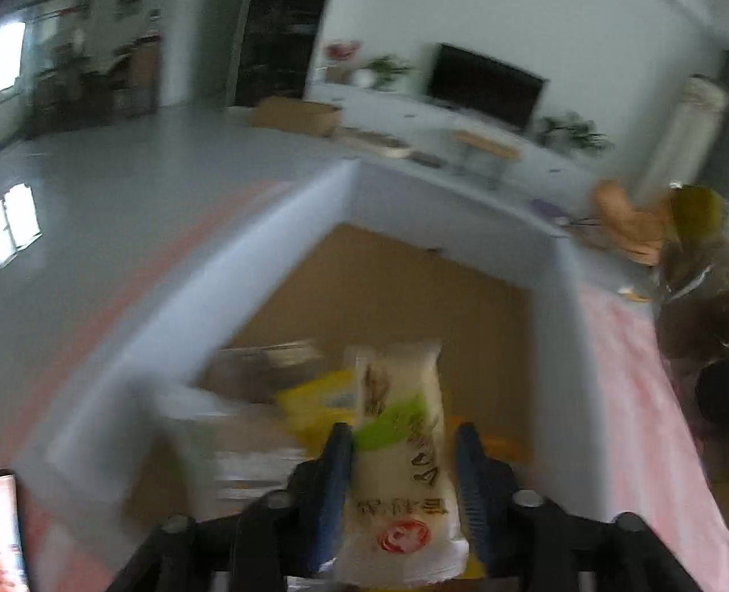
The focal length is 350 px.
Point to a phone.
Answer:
(3,555)

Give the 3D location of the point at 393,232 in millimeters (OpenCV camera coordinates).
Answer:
(38, -88, 477)

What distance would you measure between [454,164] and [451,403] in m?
2.53

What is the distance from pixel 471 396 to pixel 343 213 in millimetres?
302

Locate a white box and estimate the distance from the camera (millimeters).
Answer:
(448,202), 433 millimeters

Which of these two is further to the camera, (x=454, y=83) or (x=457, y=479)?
(x=454, y=83)

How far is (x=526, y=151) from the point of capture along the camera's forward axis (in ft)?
7.36

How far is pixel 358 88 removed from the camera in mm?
2422

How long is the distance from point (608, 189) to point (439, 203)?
6.036 ft

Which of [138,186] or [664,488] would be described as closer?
[664,488]

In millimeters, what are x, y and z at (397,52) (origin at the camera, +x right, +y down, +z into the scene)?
(198, -1938, 2276)

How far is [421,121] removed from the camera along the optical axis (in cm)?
240.8

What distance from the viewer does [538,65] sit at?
6.529 feet

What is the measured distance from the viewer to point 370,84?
2469 mm

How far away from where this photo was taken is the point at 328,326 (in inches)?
13.24

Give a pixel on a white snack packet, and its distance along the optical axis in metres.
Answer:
[402, 464], 0.105 metres

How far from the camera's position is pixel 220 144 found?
2.23 metres

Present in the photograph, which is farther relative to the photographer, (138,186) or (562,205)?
(562,205)

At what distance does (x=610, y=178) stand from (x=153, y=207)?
3128mm

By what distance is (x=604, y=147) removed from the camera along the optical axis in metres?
2.11
